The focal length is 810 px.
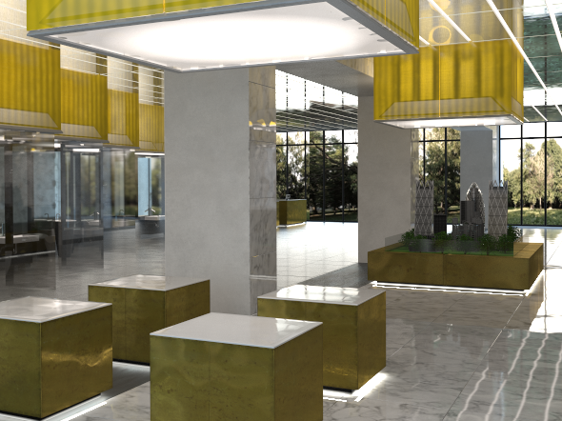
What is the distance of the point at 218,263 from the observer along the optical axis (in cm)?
1438

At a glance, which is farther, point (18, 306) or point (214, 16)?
point (18, 306)

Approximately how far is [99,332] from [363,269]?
16730 mm

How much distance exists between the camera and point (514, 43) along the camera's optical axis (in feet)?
69.5

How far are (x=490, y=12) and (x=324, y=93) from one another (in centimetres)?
1460

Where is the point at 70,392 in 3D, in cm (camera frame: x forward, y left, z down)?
(906, 237, 210)

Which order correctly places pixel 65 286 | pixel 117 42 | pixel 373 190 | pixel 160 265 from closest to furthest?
pixel 117 42 < pixel 65 286 < pixel 160 265 < pixel 373 190

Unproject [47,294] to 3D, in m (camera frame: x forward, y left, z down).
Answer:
(18.48, 5.42, 2.00)

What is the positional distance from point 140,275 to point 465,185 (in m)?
38.0

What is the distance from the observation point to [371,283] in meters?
22.2

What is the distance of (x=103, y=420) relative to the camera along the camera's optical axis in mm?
8912

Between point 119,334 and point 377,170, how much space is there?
17037 millimetres

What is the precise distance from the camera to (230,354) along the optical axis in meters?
7.78

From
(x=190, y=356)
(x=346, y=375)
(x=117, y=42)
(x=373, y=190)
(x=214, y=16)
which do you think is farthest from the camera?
(x=373, y=190)

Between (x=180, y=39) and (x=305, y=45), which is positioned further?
(x=305, y=45)

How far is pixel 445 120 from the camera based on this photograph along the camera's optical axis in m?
21.8

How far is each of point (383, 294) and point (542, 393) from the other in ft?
7.19

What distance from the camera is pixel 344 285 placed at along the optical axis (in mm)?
21709

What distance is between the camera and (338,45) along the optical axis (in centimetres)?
927

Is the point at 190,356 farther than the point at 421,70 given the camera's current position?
No

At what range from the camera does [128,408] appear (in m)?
9.46

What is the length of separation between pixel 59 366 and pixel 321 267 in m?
17.6

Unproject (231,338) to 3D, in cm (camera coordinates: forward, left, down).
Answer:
(795, 48, 123)
